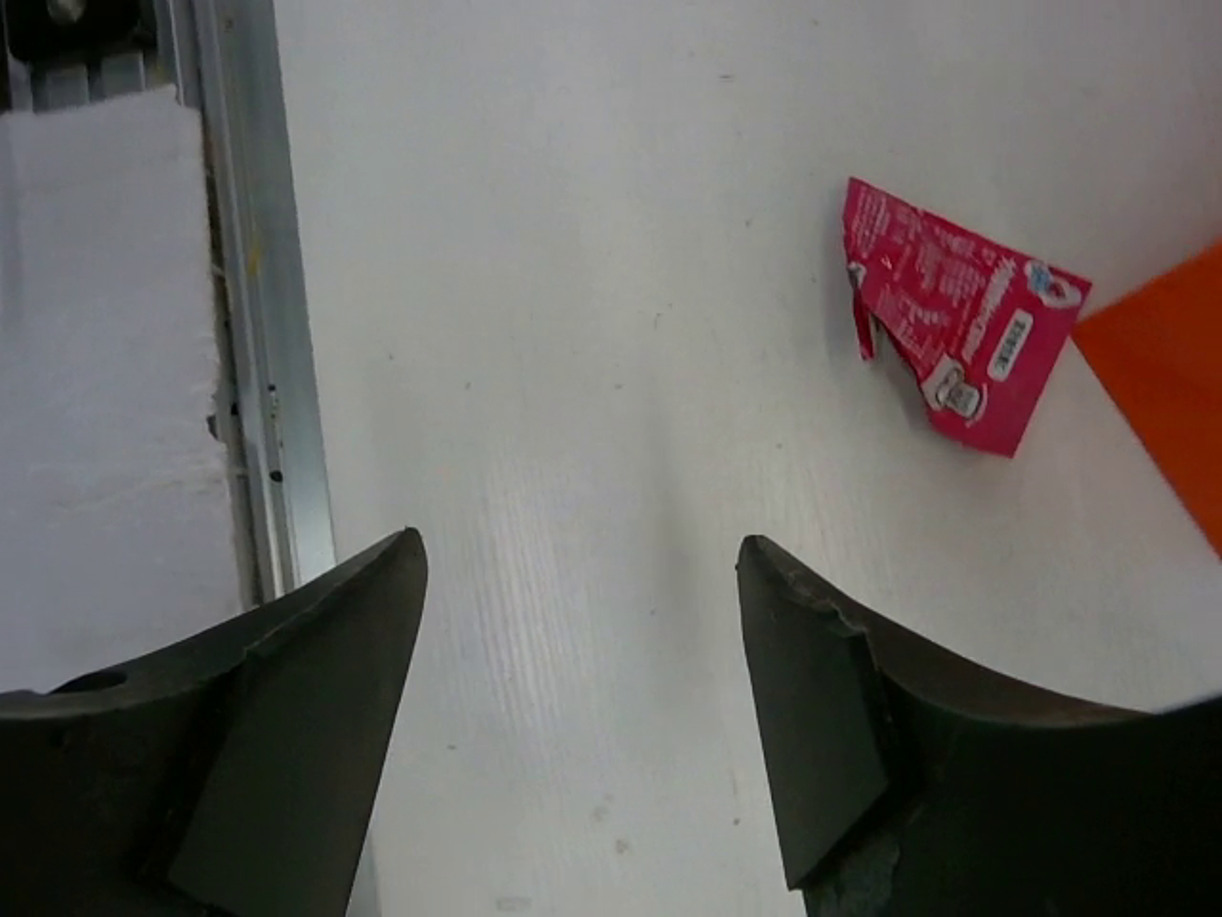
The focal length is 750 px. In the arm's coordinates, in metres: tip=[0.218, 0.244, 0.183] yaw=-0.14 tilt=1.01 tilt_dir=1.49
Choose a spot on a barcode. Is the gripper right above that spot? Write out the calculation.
Barcode: at (1016, 335)
Spot straight below the gripper: (629, 559)
Offset right in the picture ≈ 0.157 m
Offset up in the picture ≈ 0.092 m
Picture right, in the arm's axes = (cos(yaw), sin(yaw)) = (cos(-0.14), sin(-0.14)) = (0.990, -0.140)
Picture up, in the arm's axes = (-sin(yaw), cos(yaw)) = (0.140, 0.990)
Move = offset right × picture right + offset up × picture up = 0.157 × (0.990, -0.140) + 0.092 × (0.140, 0.990) = (0.168, 0.069) m
Goal = tip + move = (0.218, 0.244) + (0.168, 0.069) = (0.386, 0.313) m
Length of the move = √(0.168² + 0.069²) = 0.182 m
Lined up (within 0.02 m)? 0.182 ≥ 0.02, so no
